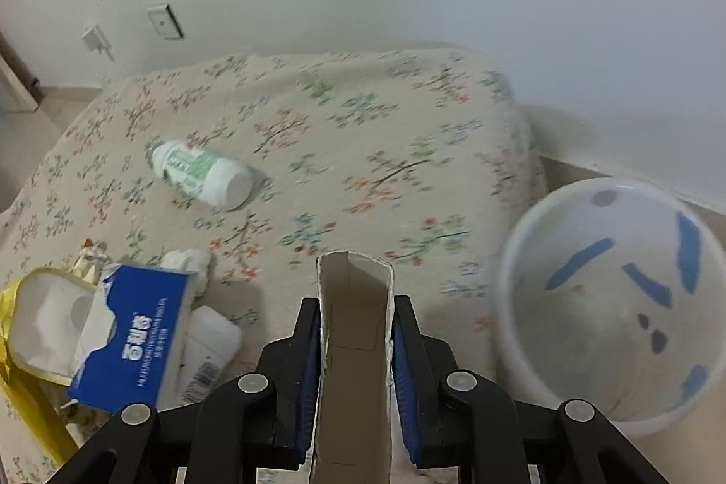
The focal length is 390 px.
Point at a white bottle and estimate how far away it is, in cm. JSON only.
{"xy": [202, 173], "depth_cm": 28.6}
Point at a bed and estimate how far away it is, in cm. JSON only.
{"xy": [355, 120], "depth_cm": 31.8}
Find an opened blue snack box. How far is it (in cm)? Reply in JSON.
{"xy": [355, 384], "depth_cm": 9.9}
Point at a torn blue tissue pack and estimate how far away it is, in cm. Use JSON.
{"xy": [134, 335], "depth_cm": 17.4}
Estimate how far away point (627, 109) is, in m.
0.41
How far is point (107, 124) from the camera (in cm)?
40.7
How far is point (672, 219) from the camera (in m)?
0.23
